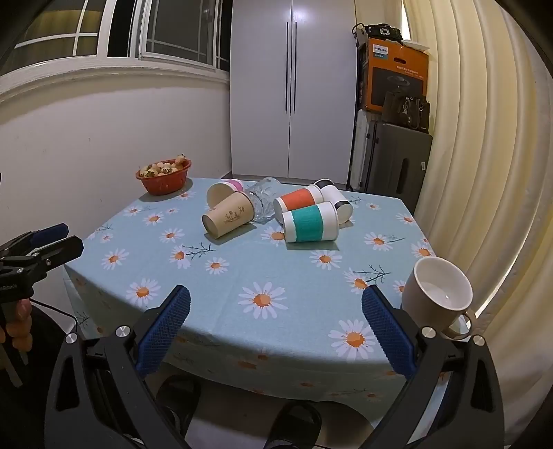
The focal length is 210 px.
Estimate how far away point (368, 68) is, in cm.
95.9
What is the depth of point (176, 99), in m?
0.937
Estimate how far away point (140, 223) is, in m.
0.441
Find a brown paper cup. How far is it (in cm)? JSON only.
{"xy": [233, 212], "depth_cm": 38.6}
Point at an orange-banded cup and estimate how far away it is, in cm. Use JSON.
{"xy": [310, 195], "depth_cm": 42.2}
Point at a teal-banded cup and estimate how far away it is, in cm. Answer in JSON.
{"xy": [311, 223], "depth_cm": 35.4}
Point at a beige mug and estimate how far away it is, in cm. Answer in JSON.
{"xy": [442, 306], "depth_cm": 17.0}
